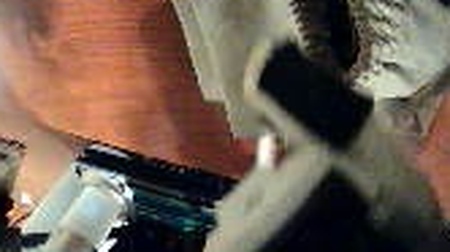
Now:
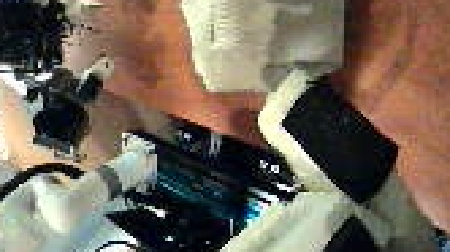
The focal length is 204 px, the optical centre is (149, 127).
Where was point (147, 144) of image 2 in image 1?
[112, 177]
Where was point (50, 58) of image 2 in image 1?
moved
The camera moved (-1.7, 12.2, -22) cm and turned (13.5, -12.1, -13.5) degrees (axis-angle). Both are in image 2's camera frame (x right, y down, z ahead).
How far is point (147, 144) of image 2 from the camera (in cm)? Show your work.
In image 1: (112, 177)
Lens distortion: small
With the camera's turn undone = (112, 177) rotated by (-13.5, 12.1, 13.5) degrees = (137, 224)
Shift in y = 224 - 144 = 80 px
Pixels from centre = 224 - 127 = 97 px
Depth = (focal length * move down - pixels from centre * move ahead) / shift = (204 * 12.2 - 97 * (-22)) / 80 = (2488.8 - (-2134)) / 80 = 4622.8 / 80 = 57.8 cm
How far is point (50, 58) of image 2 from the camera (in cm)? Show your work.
In image 1: it moved, so can't triangulate
Depth by eye ~ 21.5 cm
